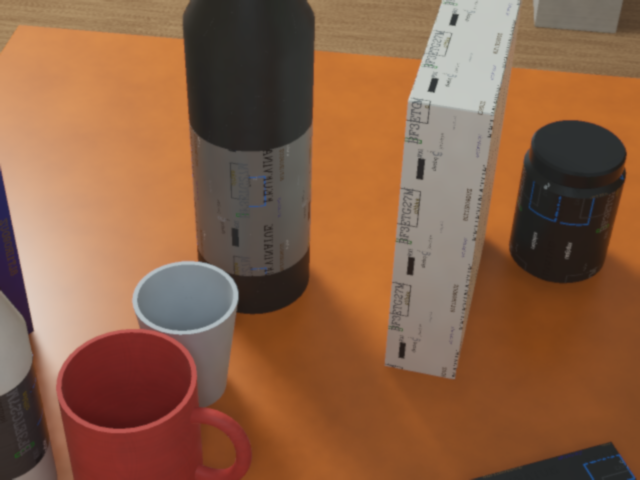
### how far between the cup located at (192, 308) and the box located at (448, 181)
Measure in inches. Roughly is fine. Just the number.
8

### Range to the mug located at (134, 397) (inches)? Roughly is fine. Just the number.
30

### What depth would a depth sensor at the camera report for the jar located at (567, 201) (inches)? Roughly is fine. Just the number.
33

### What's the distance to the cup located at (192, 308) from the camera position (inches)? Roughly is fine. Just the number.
31

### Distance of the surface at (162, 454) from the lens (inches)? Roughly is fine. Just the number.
26

